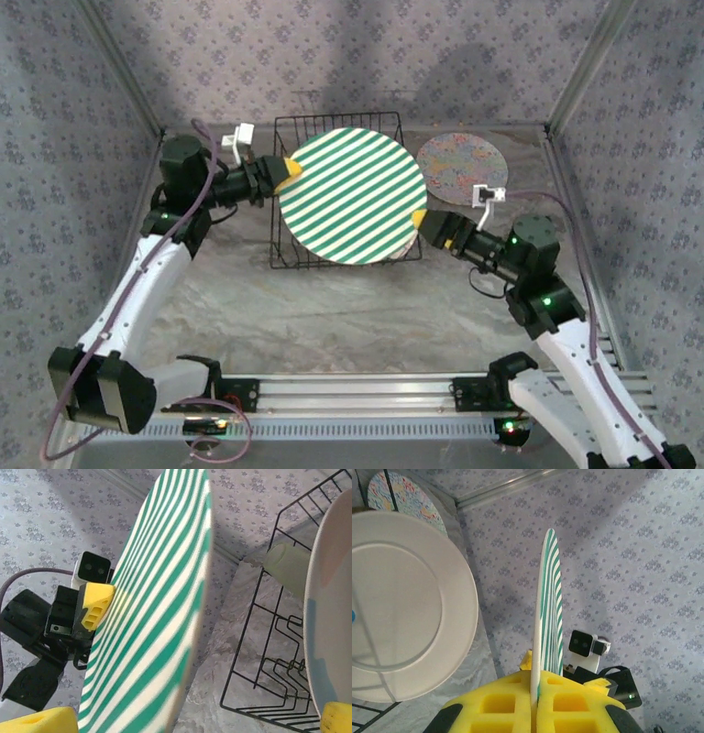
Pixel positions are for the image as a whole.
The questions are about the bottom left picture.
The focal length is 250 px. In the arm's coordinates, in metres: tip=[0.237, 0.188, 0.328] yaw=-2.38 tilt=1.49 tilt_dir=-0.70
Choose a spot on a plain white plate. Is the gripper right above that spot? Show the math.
Plain white plate: at (348, 609)
Where the gripper would land: (199, 716)
Offset right in the image ≈ 0.053 m
Offset up in the image ≈ 0.132 m
Image right, in the arm's axes = (cos(yaw), sin(yaw)) = (cos(-2.38), sin(-2.38)) = (-0.724, -0.690)
Image up, in the arm's axes = (-sin(yaw), cos(yaw)) = (0.690, -0.724)
Move = offset right × image right + offset up × image up = 0.053 × (-0.724, -0.690) + 0.132 × (0.690, -0.724) = (0.053, -0.132) m
New position = tip + move = (0.237, 0.188) + (0.053, -0.132) = (0.290, 0.056) m
Distance to move = √(0.053² + (-0.132)²) = 0.142 m
Lined up (within 0.02 m)? 0.142 ≥ 0.02, so no
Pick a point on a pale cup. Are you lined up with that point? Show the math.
Pale cup: at (287, 564)
Where the gripper would land: (199, 716)
Offset right in the image ≈ 0.035 m
Offset up in the image ≈ 0.361 m
Image right, in the arm's axes = (cos(yaw), sin(yaw)) = (cos(-2.38), sin(-2.38)) = (-0.724, -0.690)
Image up, in the arm's axes = (-sin(yaw), cos(yaw)) = (0.690, -0.724)
Move = offset right × image right + offset up × image up = 0.035 × (-0.724, -0.690) + 0.361 × (0.690, -0.724) = (0.224, -0.286) m
New position = tip + move = (0.237, 0.188) + (0.224, -0.286) = (0.461, -0.098) m
Distance to move = √(0.224² + (-0.286)²) = 0.363 m
Lined up (within 0.02 m)? 0.363 ≥ 0.02, so no
